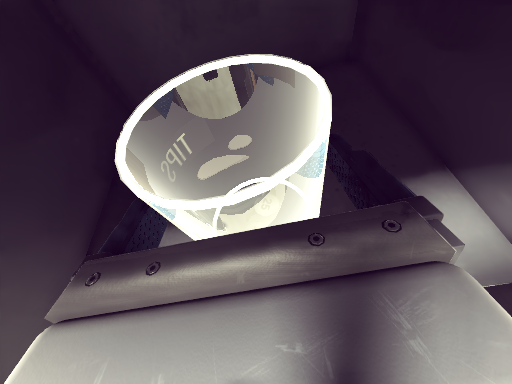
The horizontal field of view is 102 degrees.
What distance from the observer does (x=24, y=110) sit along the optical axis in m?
0.184

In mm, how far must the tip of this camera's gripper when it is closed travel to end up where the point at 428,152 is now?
178

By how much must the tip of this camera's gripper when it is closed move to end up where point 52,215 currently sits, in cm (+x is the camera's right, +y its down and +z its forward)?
(-17.9, 4.1, 3.8)

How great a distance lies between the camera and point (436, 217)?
0.231 ft

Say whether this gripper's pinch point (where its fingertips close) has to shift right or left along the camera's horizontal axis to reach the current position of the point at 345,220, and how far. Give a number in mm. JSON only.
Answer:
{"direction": "right", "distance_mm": 33}

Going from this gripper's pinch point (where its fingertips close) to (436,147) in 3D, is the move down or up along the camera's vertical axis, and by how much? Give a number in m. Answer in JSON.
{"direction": "up", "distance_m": 0.022}

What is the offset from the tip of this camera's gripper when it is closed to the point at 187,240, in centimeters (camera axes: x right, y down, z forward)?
(-5.9, 6.6, 4.7)

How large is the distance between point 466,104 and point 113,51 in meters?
0.377

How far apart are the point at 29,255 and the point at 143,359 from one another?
0.657 ft

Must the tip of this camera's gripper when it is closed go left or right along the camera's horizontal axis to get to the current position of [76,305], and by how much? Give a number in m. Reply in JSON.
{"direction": "left", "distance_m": 0.046}

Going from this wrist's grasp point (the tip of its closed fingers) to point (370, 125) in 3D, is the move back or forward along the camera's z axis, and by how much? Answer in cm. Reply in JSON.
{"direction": "forward", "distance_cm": 7.9}

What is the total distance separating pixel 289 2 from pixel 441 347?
12.89 inches

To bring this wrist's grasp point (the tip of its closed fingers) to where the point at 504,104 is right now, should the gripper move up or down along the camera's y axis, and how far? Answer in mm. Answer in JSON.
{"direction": "up", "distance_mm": 37}

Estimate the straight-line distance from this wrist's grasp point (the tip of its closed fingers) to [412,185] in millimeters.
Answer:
149

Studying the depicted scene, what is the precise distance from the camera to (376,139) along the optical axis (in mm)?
218

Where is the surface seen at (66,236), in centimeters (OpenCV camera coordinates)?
(-18.0, 4.2, 19.7)

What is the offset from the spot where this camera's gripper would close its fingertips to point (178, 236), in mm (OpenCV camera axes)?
(-70, 63, 51)

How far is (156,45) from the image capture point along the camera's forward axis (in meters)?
0.266

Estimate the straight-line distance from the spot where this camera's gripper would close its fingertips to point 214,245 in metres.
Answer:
0.093

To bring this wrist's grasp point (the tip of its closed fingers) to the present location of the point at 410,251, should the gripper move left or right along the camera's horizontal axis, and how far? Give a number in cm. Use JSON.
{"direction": "right", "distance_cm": 4.4}
